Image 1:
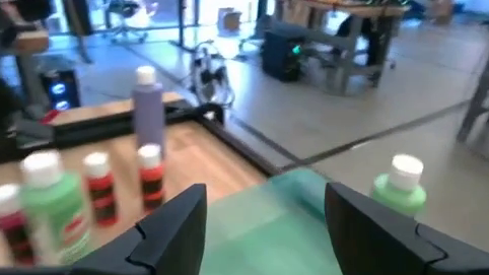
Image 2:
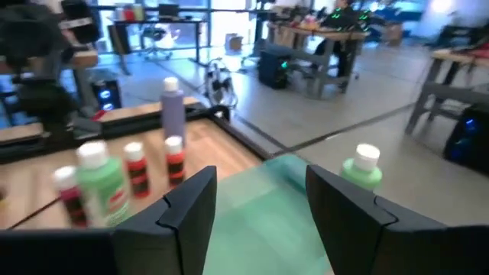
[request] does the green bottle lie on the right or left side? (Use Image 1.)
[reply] right
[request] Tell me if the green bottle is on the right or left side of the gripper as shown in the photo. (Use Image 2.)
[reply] right
